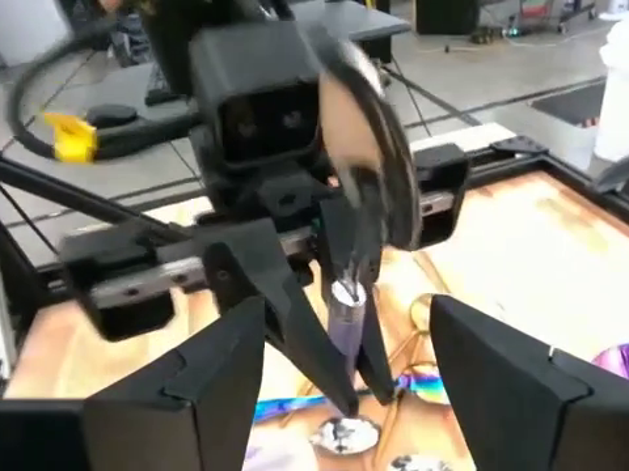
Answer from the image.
what is distance of the spot at pixel <163, 309> to the camera
Report lengths in mm. Reply in plain English.
Estimated at 193 mm.
Is the spot at pixel <503, 41> less than 9000 mm away from where the picture was taken? (Y/N)
Y
checking depth order, the spot at pixel <253, 308> or the spot at pixel <400, 20> nearer the camera? Reply in plain English.
The spot at pixel <253, 308>, it seems.
How long would a straight line from the spot at pixel <163, 309> to the spot at pixel <400, 20> be (mm)? Reply in plain English.
It's about 918 mm.
Please tell me whether the spot at pixel <434, 242> or the spot at pixel <214, 192> is farther from the camera. Reply in plain English.
That's the spot at pixel <434, 242>.
distance from camera to the spot at pixel <509, 444> (mm)? Reply in plain English.
I'd say 73 mm.
